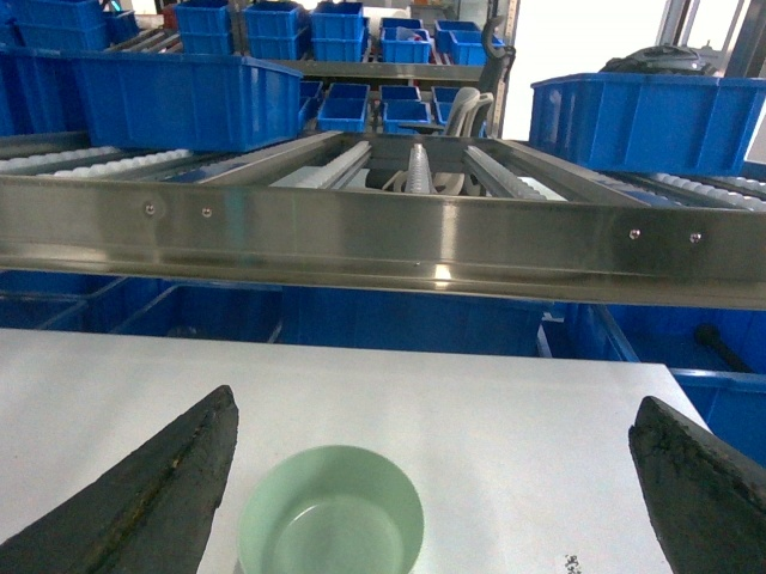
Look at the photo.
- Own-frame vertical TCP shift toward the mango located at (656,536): Not in the image.
